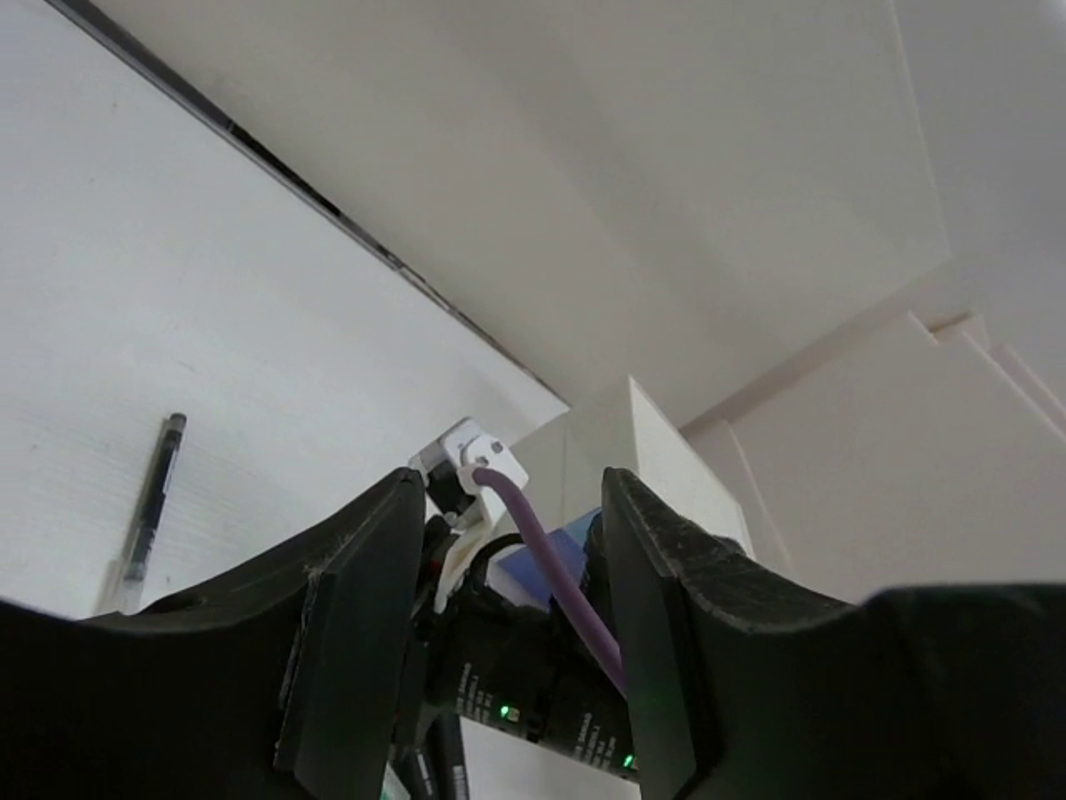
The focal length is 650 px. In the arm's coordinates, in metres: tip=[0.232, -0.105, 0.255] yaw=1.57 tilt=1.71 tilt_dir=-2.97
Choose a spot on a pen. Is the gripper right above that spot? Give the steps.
Pen: at (124, 599)
Going straight down, the gripper lands at: (26, 785)
Gap right in the picture ≈ -0.004 m
Gap up in the picture ≈ 0.082 m
Picture right, in the arm's axes = (cos(yaw), sin(yaw)) = (cos(1.57), sin(1.57)) = (0.001, 1.000)
Picture up, in the arm's axes = (-sin(yaw), cos(yaw)) = (-1.000, 0.001)
Move = gap right × picture right + gap up × picture up = -0.004 × (0.001, 1.000) + 0.082 × (-1.000, 0.001) = (-0.082, -0.004) m
Goal = tip + move = (0.232, -0.105) + (-0.082, -0.004) = (0.150, -0.109) m
Distance to move = √((-0.082)² + (-0.004)²) = 0.082 m
Lined up (within 0.02 m)? 0.082 ≥ 0.02, so no
